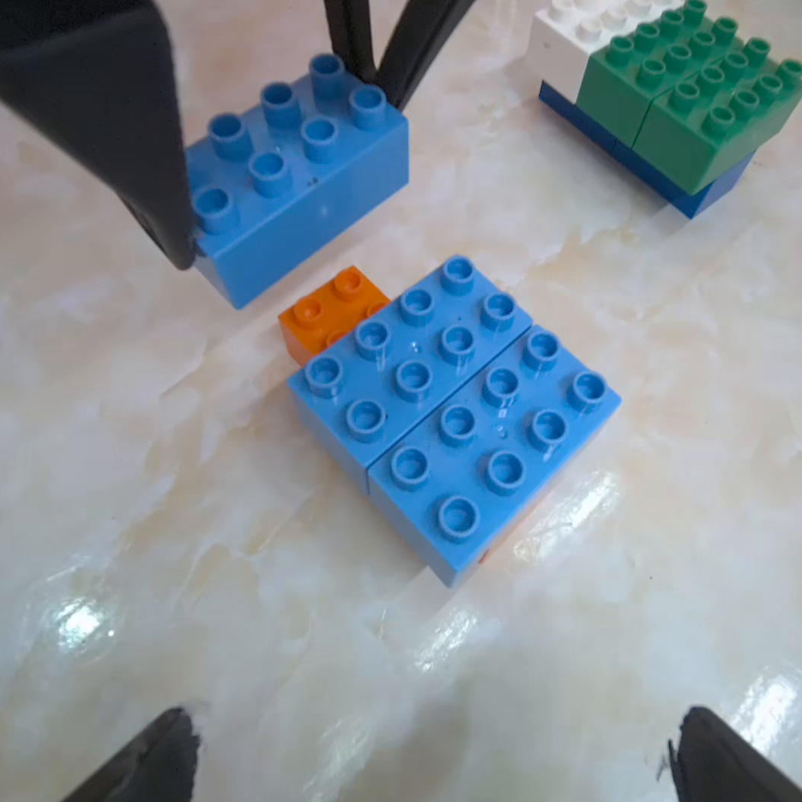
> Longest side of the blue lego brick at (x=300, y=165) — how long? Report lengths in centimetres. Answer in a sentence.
In the real world, the longest dimension of the blue lego brick at (x=300, y=165) is about 6.1 centimetres.
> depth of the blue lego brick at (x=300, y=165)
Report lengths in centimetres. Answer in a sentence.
The range from the camera to the blue lego brick at (x=300, y=165) is 12.8 centimetres.
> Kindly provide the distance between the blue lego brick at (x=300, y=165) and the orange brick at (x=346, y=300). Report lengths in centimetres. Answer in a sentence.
In the real scene, the blue lego brick at (x=300, y=165) and the orange brick at (x=346, y=300) are separated by 3.4 centimetres, point to point.
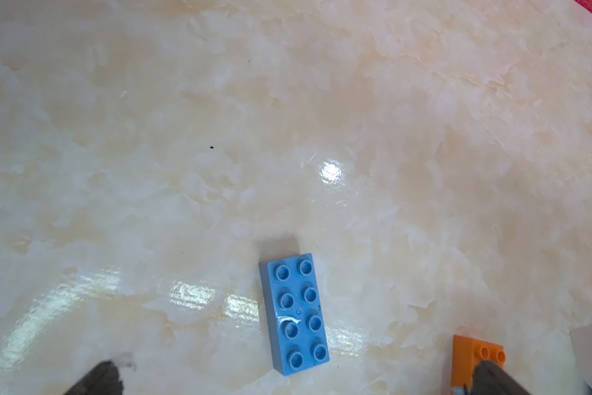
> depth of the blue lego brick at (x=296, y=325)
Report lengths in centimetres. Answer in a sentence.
The range from the camera to the blue lego brick at (x=296, y=325) is 22.5 centimetres.
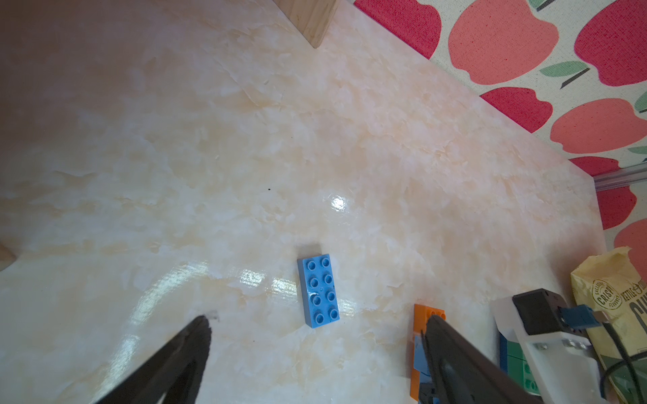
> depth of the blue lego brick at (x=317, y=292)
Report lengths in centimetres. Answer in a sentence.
The range from the camera to the blue lego brick at (x=317, y=292) is 23.2 centimetres.
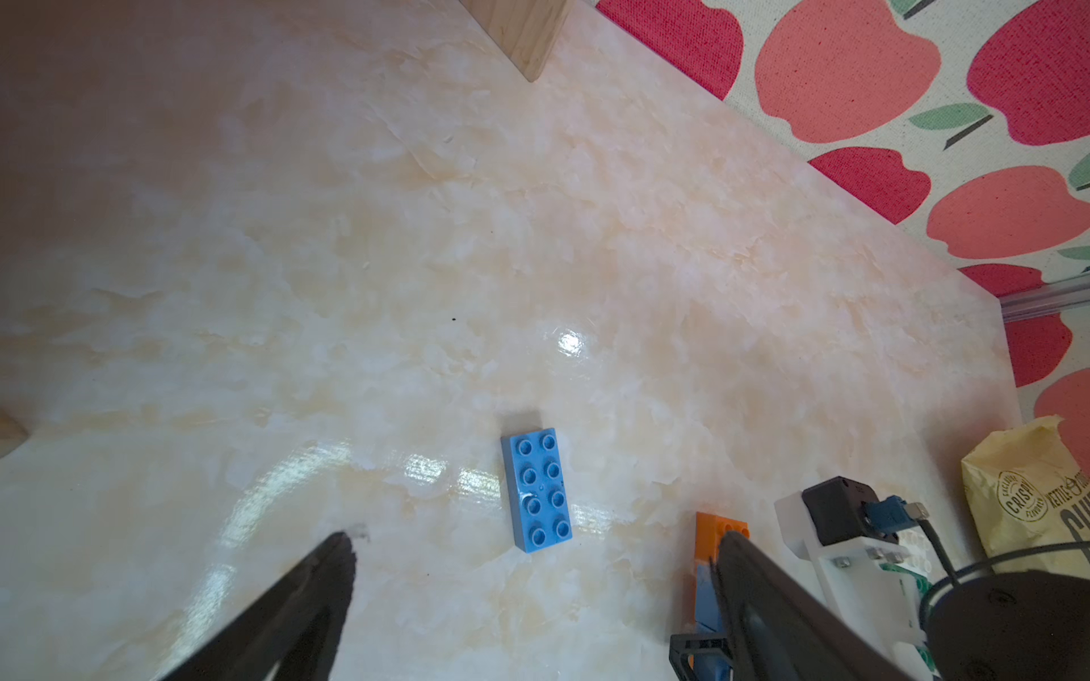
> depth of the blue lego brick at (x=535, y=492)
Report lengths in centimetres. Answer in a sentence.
The range from the camera to the blue lego brick at (x=535, y=492) is 23.3 centimetres.
